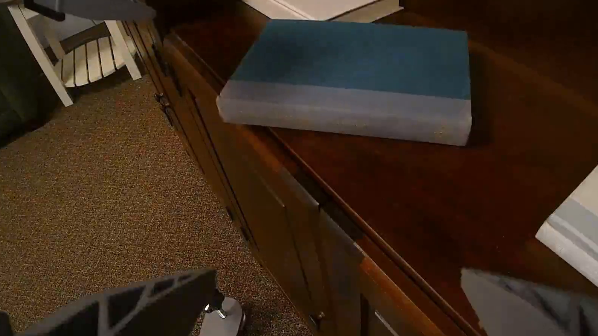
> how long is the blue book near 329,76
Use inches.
9.4 inches
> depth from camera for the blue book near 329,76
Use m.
0.363 meters
